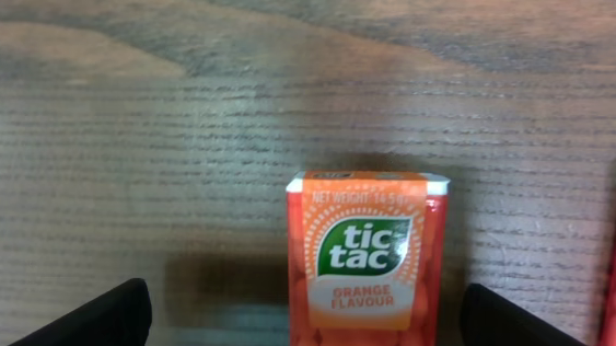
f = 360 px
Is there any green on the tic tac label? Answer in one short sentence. Yes, the label has a green patch behind the brand name.
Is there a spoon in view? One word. No
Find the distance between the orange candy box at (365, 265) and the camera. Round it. 8 cm
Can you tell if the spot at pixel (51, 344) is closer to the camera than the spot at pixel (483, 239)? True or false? True
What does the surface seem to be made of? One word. Wood
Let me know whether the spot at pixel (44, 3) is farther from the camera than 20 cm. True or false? False
